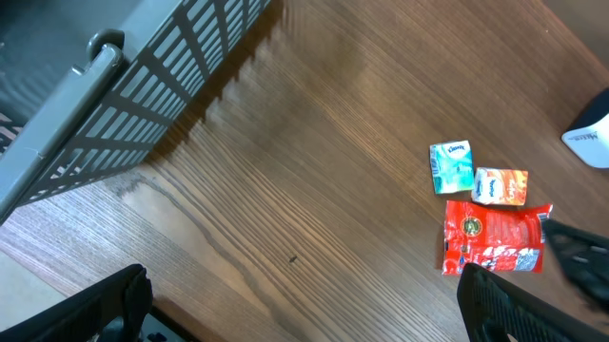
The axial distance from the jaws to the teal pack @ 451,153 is 0.335 m.
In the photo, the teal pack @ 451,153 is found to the right of the gripper.
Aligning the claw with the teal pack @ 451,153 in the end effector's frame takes 0.208 m to the right and 0.096 m down.
